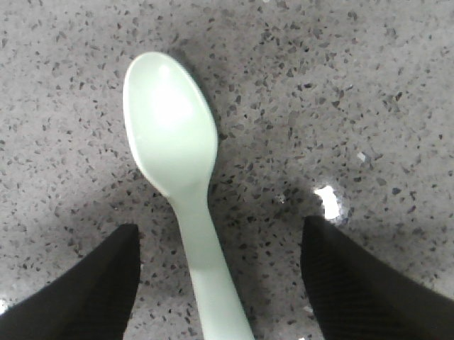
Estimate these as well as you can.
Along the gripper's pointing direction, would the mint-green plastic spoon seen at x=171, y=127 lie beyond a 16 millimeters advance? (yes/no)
Yes

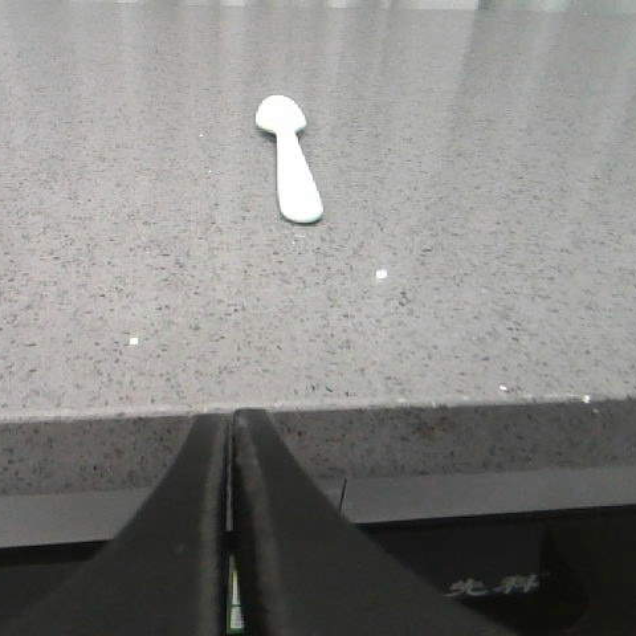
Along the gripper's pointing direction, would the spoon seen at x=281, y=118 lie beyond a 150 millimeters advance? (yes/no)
Yes

